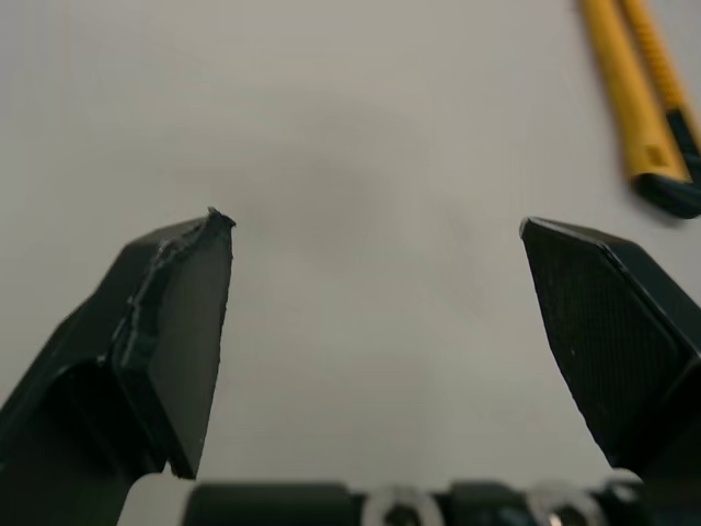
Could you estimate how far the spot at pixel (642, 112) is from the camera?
Seen from the camera, the spot at pixel (642, 112) lies at a depth of 194 mm.
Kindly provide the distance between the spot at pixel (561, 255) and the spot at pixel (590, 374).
The estimated distance from the spot at pixel (590, 374) to the spot at pixel (561, 255) is 22 mm.
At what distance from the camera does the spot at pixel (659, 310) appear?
From the lens, the spot at pixel (659, 310) is about 59 mm away.
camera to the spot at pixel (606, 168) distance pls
From the look of it, the spot at pixel (606, 168) is 185 mm from the camera.
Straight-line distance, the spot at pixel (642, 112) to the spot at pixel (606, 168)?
The distance of the spot at pixel (642, 112) from the spot at pixel (606, 168) is about 36 mm.
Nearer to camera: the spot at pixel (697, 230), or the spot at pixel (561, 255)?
Between the spot at pixel (697, 230) and the spot at pixel (561, 255), the lens is nearest to the spot at pixel (561, 255).
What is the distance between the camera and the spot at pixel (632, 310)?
From where the picture was taken, the spot at pixel (632, 310) is about 63 mm away.
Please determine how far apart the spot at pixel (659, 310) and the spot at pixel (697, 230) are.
The segment joining the spot at pixel (659, 310) and the spot at pixel (697, 230) has a length of 155 mm.
